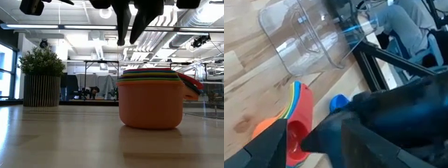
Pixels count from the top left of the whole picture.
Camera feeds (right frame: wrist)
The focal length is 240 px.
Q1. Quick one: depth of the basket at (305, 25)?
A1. 37.3 cm.

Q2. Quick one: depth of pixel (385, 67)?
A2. 82.4 cm.

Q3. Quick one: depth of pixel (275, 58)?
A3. 43.4 cm.

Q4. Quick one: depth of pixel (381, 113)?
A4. 21.1 cm.

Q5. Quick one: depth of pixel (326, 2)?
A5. 62.4 cm.

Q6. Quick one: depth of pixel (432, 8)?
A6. 168.6 cm.

